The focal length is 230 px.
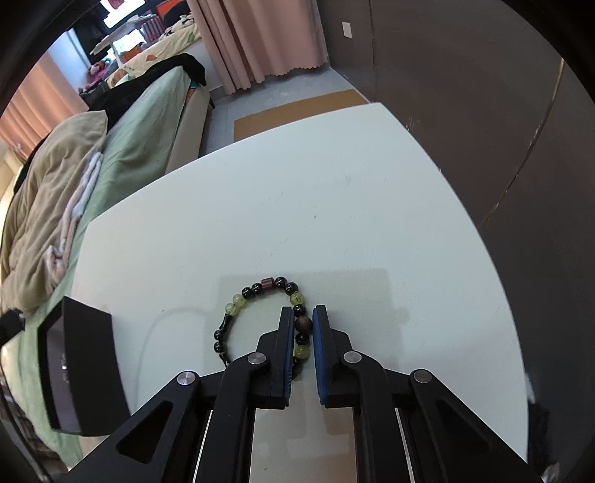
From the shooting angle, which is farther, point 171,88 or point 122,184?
point 171,88

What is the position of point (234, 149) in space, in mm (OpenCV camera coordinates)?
(-69, -110, 212)

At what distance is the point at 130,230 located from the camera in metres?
0.20

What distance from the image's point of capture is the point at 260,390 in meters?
0.07

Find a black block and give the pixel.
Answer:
[80, 368]

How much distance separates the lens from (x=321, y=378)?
0.07 metres

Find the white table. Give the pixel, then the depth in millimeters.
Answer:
[335,208], 154 millimeters

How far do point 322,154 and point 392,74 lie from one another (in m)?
0.80

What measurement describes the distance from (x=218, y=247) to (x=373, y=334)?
12.3 centimetres

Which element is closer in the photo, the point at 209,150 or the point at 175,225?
the point at 175,225

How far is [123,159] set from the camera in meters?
0.37

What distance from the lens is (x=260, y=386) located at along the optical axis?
0.07m

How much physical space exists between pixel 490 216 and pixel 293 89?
1.25 metres

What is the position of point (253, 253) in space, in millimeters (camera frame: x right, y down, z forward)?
(-32, -1, 154)

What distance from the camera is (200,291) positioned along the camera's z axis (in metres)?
0.15

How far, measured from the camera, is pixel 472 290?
10.8 centimetres

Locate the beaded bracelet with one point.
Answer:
(238, 301)

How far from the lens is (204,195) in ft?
0.63

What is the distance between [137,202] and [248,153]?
0.506ft
